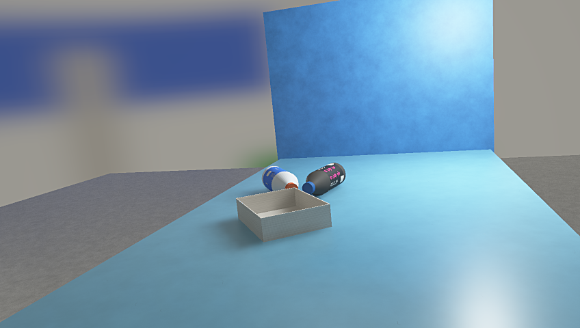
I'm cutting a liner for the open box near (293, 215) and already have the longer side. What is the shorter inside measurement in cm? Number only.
13.9
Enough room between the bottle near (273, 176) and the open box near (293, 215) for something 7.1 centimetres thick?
no
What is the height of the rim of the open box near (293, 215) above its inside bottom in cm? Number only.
4.5
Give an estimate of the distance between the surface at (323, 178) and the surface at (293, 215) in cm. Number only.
27.6
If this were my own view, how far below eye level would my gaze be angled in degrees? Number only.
10
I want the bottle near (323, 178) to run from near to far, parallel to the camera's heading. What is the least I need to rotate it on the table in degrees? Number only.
31
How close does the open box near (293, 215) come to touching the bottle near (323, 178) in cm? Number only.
4.7
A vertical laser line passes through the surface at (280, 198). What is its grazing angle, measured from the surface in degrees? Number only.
0
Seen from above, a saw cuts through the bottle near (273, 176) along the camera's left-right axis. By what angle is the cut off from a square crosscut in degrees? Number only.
17
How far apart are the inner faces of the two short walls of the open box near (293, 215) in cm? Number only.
18.0
